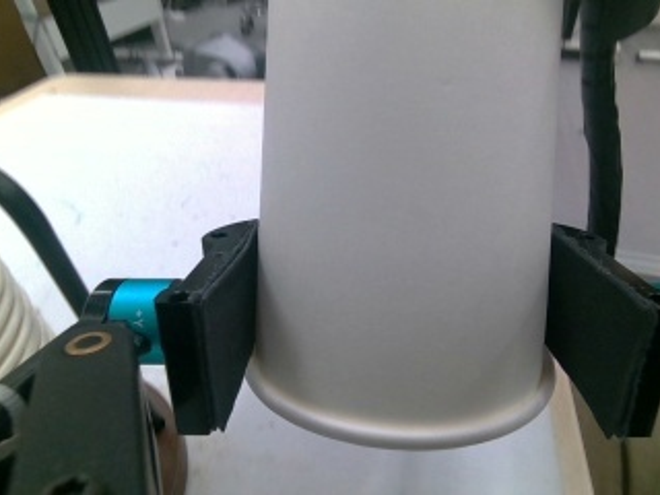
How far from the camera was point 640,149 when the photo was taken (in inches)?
68.03

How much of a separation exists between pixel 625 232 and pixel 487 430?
1537mm

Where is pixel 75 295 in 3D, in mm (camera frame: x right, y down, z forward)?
(-76, 15, 139)

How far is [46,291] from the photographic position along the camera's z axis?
27.3cm

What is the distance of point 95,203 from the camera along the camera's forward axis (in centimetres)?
34.5

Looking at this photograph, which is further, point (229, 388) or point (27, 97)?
point (27, 97)

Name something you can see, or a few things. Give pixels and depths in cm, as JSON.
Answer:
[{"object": "cup", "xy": [405, 207], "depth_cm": 7.6}]

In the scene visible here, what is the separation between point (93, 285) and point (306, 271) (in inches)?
9.24

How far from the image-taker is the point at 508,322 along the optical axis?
0.270 feet

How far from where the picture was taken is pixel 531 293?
85 mm

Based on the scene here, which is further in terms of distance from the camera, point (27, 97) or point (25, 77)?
point (25, 77)

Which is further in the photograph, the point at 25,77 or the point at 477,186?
the point at 25,77

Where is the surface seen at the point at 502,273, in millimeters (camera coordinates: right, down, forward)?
(31, 5, 80)

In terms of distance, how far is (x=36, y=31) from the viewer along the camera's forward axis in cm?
187.6

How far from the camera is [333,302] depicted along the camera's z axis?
81mm

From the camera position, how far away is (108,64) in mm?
1268

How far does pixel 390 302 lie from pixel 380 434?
24 millimetres

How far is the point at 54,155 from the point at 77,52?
40.22 inches
